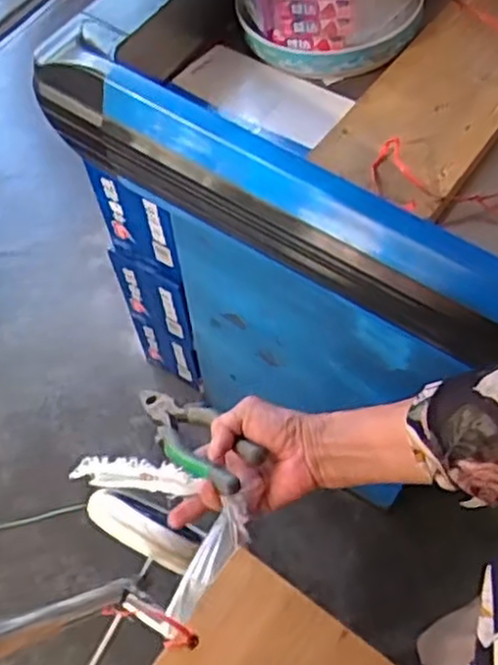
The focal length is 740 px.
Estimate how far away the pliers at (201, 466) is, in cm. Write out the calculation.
Edge pixels: (142, 404), (239, 482)
Physical size parallel to the image plane ≈ 11.1 cm
Size in the image = √((239 − 142)² + (482 − 404)²) = 124 px
Distance from the camera = focal length × physical size / size in the image = 740 × 11.1 / 124 = 66.2 cm
